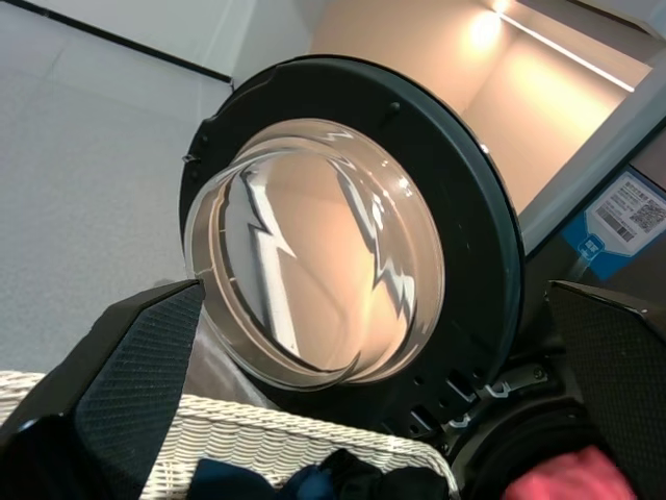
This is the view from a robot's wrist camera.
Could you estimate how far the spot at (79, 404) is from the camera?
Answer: By my estimate, the spot at (79, 404) is 6.1 centimetres from the camera.
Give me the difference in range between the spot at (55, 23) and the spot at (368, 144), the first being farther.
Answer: Relative to the spot at (368, 144), the spot at (55, 23) is further back by 102.6 centimetres.
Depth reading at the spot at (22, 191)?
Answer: The distance between the camera and the spot at (22, 191) comes out to 83.5 centimetres.
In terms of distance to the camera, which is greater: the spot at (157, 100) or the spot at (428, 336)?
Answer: Of the spot at (157, 100) and the spot at (428, 336), the one with the larger depth is the spot at (157, 100).
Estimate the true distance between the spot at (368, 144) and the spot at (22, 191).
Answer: The 3D distance between the spot at (368, 144) and the spot at (22, 191) comes to 82.3 centimetres.
